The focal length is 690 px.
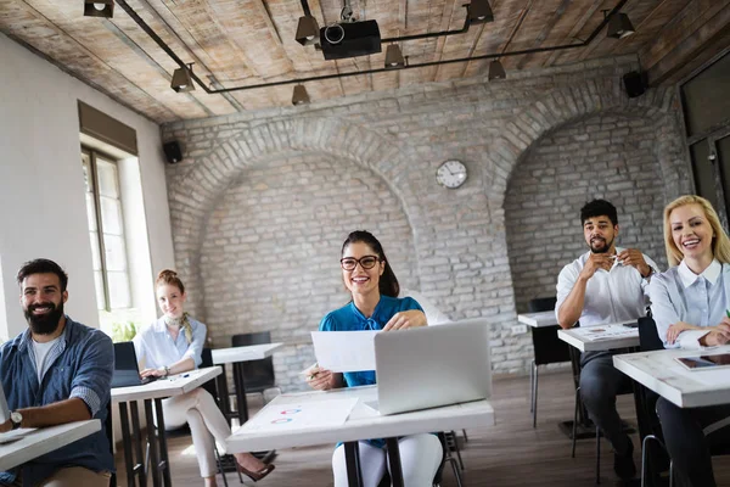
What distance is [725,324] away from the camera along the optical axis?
2596 millimetres

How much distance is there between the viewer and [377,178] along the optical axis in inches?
315

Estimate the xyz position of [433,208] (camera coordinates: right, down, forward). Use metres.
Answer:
(0.76, -0.38, 7.59)

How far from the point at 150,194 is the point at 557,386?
4647 mm

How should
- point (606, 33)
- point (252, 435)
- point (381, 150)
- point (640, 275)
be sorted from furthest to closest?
1. point (381, 150)
2. point (606, 33)
3. point (640, 275)
4. point (252, 435)

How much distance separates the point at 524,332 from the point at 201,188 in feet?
13.0

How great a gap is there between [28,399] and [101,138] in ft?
13.5

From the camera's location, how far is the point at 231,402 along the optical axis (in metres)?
7.57

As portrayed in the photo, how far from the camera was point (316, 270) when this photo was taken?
8.02 meters

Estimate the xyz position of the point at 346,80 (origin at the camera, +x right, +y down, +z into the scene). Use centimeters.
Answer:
(-20, -169, 713)

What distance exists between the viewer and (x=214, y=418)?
14.0 feet

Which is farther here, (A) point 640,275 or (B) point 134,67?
(B) point 134,67

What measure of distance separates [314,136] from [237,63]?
5.41ft

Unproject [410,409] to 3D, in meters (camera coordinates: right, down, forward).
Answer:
(0.13, 0.48, 1.98)

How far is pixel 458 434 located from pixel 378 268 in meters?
2.78

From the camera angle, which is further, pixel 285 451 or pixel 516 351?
pixel 516 351

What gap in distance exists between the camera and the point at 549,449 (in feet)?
14.6

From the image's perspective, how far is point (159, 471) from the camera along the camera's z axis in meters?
3.85

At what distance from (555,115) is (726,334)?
5.29m

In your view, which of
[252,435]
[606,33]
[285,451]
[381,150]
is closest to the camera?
[252,435]

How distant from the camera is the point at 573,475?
3.85 metres

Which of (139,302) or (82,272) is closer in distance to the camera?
(82,272)

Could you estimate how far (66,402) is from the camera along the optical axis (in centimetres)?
247
